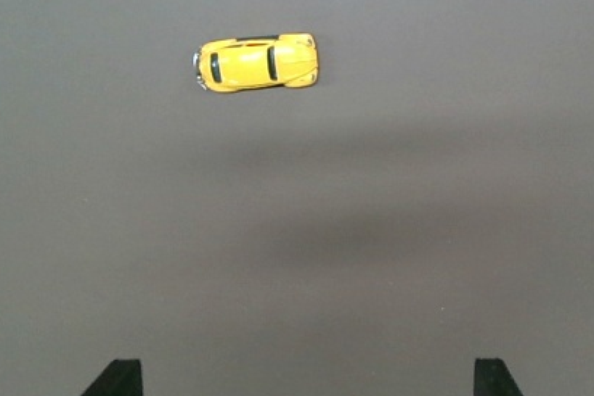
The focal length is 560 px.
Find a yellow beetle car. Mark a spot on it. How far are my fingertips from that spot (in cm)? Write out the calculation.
Where the fingertips would meet: pixel (310, 369), depth ≈ 16.4 cm
Yellow beetle car: pixel (233, 64), depth ≈ 48.3 cm
Ahead = object depth − fingertip depth = 48.3 − 16.4 = 31.9 cm
Right of the fingertips ≈ -8.6 cm
Down from the fingertips ≈ -14.2 cm
Total distance = √(ahead² + right² + down²) = √(31.9² + (-8.6)² + (-14.2)²) = 36.0 cm
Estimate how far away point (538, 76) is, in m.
0.514
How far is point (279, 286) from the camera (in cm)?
57.2
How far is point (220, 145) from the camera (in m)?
0.533
